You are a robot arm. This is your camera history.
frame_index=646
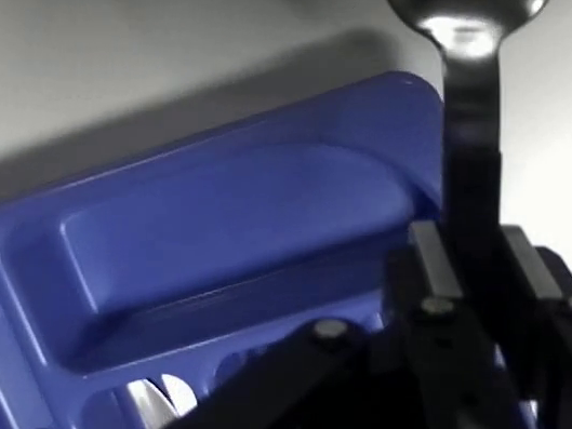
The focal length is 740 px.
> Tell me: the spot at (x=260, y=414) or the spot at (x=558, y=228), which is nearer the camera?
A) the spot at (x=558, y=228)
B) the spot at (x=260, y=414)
B)
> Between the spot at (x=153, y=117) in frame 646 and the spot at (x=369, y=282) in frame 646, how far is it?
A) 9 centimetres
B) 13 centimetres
B)
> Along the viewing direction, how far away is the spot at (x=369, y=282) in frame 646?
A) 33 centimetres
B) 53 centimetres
A)
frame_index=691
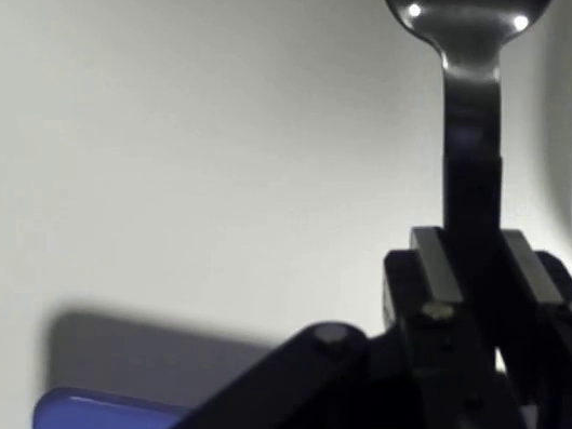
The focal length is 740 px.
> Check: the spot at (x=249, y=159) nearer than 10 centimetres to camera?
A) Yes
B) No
B)
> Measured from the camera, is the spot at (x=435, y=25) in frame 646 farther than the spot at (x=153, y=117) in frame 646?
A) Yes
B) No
B)
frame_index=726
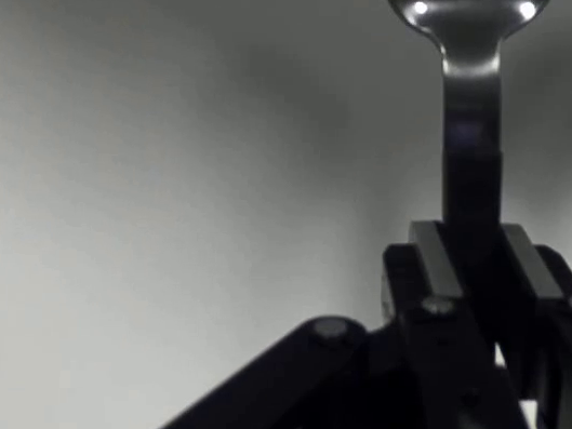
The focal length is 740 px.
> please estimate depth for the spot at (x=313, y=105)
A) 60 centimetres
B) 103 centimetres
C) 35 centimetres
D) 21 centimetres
D)
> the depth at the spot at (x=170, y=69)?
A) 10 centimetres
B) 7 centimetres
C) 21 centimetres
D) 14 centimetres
C)
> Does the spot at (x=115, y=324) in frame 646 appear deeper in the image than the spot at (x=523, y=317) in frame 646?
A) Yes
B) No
A)
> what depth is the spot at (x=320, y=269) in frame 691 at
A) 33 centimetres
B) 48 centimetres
A)
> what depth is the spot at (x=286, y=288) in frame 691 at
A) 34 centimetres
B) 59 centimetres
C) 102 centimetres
A)
